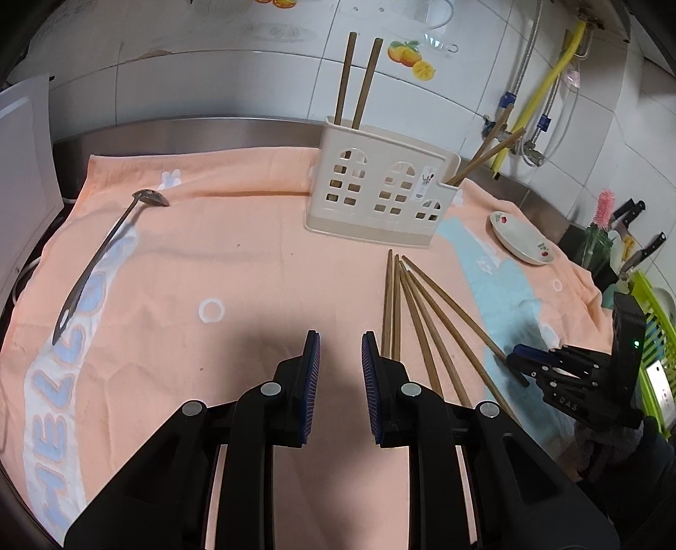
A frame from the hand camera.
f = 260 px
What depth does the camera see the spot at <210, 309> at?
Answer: 21.3 cm.
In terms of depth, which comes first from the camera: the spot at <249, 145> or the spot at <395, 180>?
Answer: The spot at <395, 180>.
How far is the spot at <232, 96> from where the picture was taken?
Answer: 30.0 cm.
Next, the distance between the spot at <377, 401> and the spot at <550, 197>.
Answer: 78.4 cm.
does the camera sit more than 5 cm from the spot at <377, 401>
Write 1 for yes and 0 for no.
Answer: 1
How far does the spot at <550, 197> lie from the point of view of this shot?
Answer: 53.6 cm.
